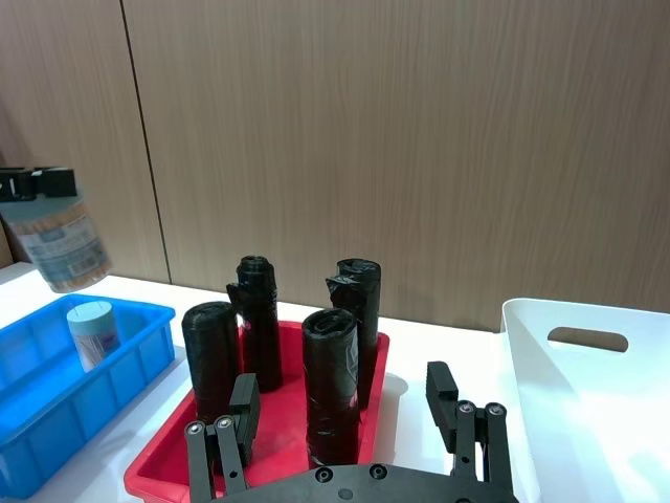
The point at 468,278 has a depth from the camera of 58.7 centimetres.
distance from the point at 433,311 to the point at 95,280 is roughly 46.3 centimetres
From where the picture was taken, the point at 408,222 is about 58.4 centimetres away.
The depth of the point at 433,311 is 62.5 centimetres.
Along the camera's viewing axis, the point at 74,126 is 69.9 centimetres out.
